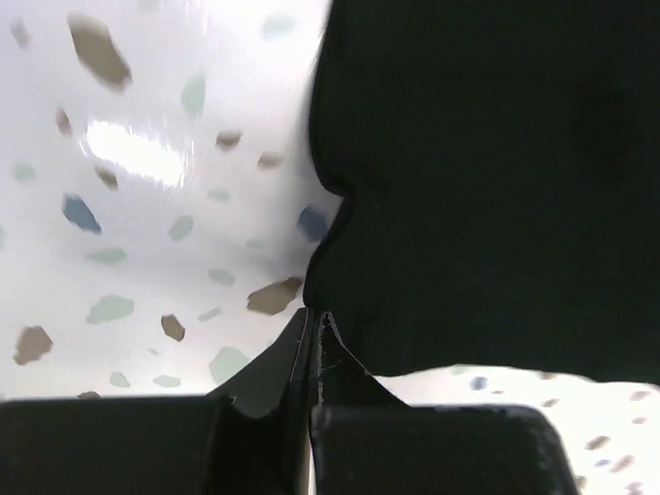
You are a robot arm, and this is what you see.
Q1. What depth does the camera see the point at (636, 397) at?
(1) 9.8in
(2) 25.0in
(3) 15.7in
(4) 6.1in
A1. 1

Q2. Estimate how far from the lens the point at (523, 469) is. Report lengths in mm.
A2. 30mm

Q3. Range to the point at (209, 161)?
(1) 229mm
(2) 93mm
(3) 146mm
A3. 3

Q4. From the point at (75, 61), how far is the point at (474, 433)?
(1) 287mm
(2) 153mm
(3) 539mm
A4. 2

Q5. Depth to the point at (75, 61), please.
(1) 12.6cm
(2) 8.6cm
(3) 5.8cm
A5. 1

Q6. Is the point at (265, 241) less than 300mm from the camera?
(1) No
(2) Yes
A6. 2

